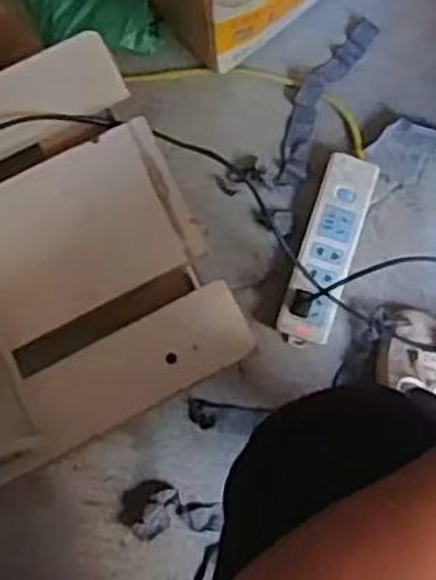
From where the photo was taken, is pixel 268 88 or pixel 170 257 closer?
pixel 170 257

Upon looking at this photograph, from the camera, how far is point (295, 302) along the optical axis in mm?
797

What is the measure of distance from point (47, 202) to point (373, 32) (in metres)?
0.449

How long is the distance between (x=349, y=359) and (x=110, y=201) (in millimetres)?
347

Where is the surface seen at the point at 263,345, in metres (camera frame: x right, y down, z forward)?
(0.046, 0.054, 0.820)

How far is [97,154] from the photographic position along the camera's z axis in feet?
1.909

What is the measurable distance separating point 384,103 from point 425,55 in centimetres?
7.2

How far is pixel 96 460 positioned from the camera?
2.732ft

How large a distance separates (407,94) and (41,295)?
1.525 ft

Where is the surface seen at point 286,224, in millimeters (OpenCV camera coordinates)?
(71, -69, 826)

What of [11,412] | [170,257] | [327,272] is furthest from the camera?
[327,272]

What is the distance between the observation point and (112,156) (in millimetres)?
580

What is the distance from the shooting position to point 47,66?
1.952 feet

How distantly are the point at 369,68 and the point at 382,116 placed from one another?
0.056m

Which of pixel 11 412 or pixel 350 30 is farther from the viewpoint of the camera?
pixel 350 30

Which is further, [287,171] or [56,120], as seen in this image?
[287,171]

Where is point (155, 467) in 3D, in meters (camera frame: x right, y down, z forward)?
(-0.060, 0.169, 0.818)

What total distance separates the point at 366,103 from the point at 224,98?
0.155 m

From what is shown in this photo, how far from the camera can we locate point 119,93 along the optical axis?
0.595m

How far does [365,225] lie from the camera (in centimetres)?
83.0

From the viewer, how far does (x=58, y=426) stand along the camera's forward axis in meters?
0.558

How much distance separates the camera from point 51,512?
2.758 feet

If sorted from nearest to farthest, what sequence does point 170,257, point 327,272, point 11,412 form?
point 11,412 → point 170,257 → point 327,272
